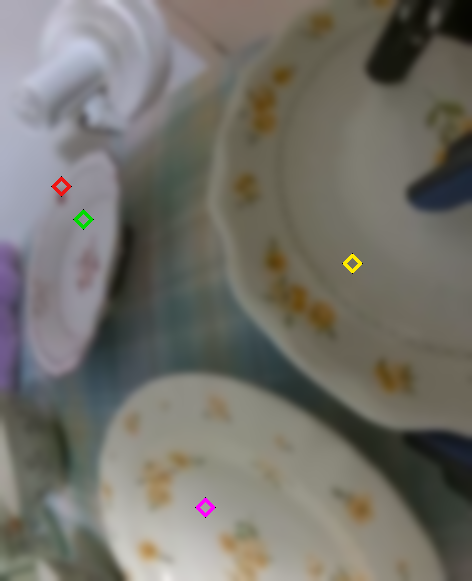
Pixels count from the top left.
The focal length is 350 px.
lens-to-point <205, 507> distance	164 millimeters
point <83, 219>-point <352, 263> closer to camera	point <352, 263>
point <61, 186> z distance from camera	291 millimeters
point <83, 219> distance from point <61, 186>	43 millimeters
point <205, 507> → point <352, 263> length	147 millimeters
